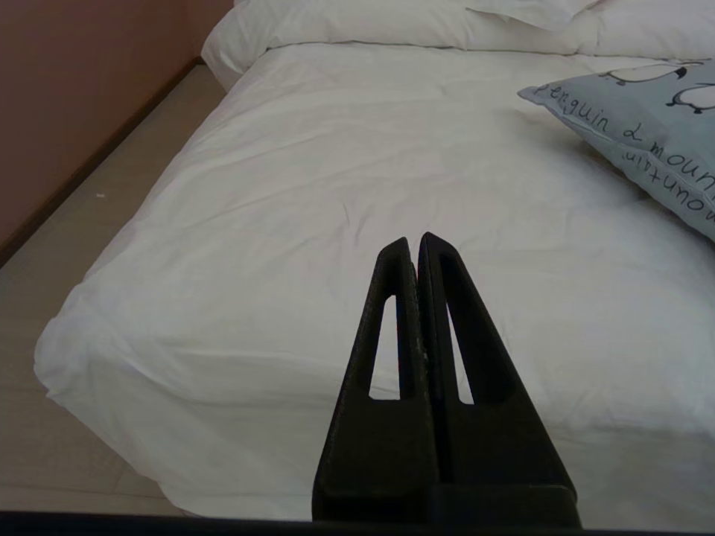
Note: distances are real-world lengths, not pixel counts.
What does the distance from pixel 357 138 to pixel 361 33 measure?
1.495ft

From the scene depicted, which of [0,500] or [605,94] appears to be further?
[0,500]

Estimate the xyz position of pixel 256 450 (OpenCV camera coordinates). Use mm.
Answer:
(-102, 185, 491)

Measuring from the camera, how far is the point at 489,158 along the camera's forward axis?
0.689 metres

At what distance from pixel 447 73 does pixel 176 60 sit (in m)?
1.824

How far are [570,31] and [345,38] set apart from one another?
1.637ft

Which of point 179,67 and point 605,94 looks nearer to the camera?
point 605,94

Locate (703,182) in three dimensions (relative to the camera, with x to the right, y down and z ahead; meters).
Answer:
(0.370, -0.091, 0.504)

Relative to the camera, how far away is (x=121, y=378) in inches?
17.95

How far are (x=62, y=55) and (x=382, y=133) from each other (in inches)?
54.61

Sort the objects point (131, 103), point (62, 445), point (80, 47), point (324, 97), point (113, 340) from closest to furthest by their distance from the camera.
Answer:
point (113, 340) → point (324, 97) → point (62, 445) → point (80, 47) → point (131, 103)

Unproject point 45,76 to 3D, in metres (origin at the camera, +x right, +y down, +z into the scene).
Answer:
(-0.955, -0.589, 1.514)

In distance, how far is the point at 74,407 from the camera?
50.6cm

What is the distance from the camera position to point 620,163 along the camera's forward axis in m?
0.603

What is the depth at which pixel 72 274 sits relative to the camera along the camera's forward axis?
130.9 cm

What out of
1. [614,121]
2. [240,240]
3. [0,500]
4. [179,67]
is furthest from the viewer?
[179,67]

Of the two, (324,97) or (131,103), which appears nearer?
(324,97)

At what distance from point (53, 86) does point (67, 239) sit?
0.526 metres

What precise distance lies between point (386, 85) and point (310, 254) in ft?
1.651

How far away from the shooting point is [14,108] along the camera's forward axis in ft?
4.618

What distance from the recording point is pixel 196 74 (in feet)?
7.578

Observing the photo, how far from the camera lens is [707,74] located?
587 mm

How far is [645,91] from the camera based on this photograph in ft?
1.948
